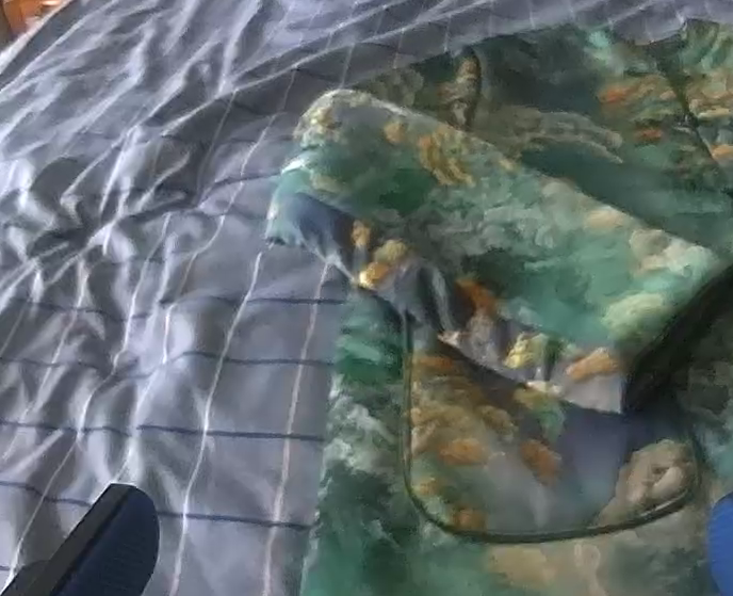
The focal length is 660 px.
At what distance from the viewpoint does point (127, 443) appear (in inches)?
14.29

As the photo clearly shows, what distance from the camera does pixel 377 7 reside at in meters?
0.779

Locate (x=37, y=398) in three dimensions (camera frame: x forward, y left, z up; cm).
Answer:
(40.0, 22.2, -6.5)

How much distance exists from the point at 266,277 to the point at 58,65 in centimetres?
59.1

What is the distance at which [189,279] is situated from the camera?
45.3 centimetres

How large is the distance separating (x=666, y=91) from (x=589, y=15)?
233mm

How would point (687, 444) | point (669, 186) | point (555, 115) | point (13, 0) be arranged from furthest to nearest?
point (13, 0)
point (555, 115)
point (669, 186)
point (687, 444)

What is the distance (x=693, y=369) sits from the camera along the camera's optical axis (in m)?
0.316

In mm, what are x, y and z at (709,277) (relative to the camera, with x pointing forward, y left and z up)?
(326, -187, 12)

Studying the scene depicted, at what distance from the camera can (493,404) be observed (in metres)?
0.318

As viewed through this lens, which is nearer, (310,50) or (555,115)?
(555,115)

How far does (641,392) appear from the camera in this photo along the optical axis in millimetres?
298

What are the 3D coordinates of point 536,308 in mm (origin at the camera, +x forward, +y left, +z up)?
(335, -88, -5)

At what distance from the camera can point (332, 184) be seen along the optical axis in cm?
40.2

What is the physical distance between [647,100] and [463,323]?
330mm

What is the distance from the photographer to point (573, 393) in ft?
0.980

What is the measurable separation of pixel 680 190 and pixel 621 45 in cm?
23.5

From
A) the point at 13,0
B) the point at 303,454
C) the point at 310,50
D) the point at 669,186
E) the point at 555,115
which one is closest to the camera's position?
the point at 303,454

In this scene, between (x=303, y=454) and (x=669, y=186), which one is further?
(x=669, y=186)

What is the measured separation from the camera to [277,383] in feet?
1.233

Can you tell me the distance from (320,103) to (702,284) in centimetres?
32.3

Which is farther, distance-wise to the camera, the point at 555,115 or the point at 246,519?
the point at 555,115

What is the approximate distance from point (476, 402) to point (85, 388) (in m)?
0.254
